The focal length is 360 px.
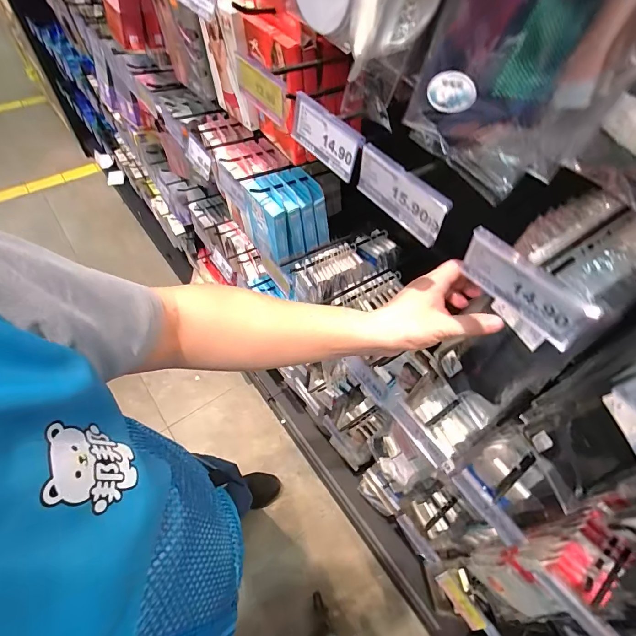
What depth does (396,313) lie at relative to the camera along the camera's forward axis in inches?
15.51

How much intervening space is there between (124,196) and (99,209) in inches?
7.01

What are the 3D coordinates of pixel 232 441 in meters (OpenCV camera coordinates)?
(-0.292, 0.422, 1.245)

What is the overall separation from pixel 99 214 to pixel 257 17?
1.740 metres

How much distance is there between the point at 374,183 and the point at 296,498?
3.941 ft

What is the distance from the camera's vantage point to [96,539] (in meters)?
0.207

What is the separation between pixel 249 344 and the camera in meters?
0.393

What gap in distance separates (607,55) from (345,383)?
2.596 ft

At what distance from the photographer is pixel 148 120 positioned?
3.444 feet

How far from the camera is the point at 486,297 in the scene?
0.431 metres

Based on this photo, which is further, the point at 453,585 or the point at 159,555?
the point at 453,585

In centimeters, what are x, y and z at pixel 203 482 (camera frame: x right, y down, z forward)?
(-13.9, 20.1, 44.3)

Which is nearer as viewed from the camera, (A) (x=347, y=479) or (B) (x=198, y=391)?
(A) (x=347, y=479)

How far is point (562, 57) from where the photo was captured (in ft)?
0.780

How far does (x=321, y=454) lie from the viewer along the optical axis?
48.09 inches

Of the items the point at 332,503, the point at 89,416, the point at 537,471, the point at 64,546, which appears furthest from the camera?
the point at 332,503

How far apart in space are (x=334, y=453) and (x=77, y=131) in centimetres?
178.6

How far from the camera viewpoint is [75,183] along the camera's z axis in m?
1.815

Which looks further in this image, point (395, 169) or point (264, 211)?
point (264, 211)

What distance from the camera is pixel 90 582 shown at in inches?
7.97

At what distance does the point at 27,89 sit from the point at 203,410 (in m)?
1.986

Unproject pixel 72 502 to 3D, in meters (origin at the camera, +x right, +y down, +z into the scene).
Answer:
(-0.132, 0.099, 0.195)

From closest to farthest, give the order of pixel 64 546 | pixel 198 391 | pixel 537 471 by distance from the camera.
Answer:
pixel 64 546 < pixel 537 471 < pixel 198 391
